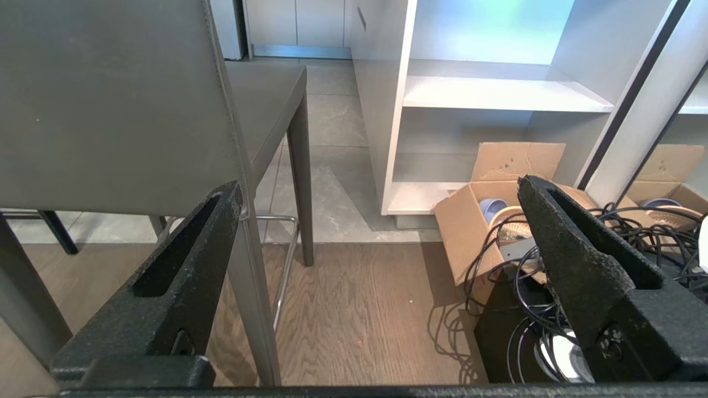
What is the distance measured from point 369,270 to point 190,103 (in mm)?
790

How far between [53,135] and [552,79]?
1.141 meters

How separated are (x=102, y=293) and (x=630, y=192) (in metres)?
1.520

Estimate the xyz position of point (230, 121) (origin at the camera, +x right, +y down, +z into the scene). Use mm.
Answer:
(-114, -72, 325)

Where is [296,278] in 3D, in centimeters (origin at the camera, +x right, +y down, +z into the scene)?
(-16.4, 21.4, 98.7)

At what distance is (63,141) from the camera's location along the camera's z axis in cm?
32.8

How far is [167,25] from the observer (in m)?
0.268

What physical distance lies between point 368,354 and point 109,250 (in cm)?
80.4

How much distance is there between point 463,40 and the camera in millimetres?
1088

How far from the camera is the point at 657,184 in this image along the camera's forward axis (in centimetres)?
106.0

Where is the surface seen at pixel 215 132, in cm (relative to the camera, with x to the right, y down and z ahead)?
(-12.8, -6.2, 32.5)

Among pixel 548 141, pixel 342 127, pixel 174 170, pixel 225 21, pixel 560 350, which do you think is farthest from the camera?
pixel 225 21

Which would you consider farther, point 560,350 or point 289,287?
point 289,287

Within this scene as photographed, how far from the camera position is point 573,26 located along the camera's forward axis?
103.6cm

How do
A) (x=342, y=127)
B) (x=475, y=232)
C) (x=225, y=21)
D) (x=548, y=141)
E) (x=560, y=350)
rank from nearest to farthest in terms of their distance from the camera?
(x=560, y=350) → (x=475, y=232) → (x=548, y=141) → (x=342, y=127) → (x=225, y=21)

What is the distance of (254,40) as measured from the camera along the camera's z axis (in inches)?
94.54

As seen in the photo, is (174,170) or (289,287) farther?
(289,287)

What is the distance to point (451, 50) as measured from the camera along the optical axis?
3.622ft

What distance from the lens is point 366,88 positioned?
148.0 centimetres

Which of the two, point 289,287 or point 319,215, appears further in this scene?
point 319,215

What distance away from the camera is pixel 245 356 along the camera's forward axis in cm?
80.7

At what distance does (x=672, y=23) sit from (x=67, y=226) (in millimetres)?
1677

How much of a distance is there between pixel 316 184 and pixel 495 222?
2.176 ft
